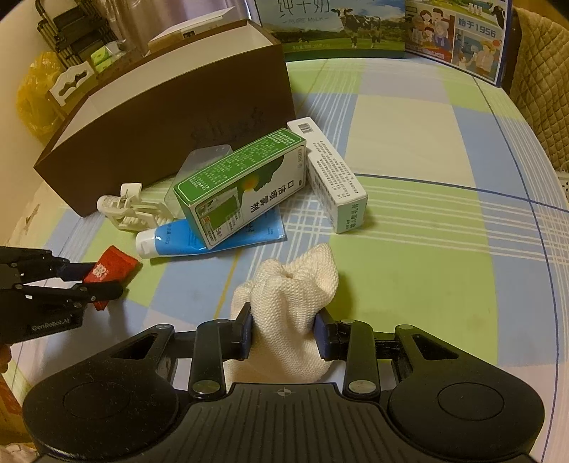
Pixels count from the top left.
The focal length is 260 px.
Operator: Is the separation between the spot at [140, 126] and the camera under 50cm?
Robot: Yes.
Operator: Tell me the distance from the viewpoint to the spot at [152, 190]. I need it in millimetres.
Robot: About 310mm.
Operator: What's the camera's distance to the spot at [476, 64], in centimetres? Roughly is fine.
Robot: About 31cm.
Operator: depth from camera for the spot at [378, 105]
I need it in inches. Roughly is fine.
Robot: About 12in.
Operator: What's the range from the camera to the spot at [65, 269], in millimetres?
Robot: About 197mm.
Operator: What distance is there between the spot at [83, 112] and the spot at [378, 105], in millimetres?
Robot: About 503mm.
